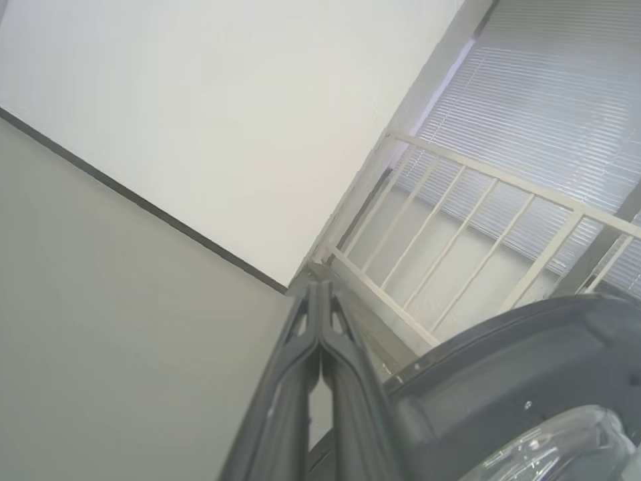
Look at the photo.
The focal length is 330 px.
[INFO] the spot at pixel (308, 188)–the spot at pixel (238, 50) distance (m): 0.64
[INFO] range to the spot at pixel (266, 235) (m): 1.47
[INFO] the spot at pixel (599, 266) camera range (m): 1.05
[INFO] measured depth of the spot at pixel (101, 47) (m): 1.38
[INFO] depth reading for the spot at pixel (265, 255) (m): 1.49
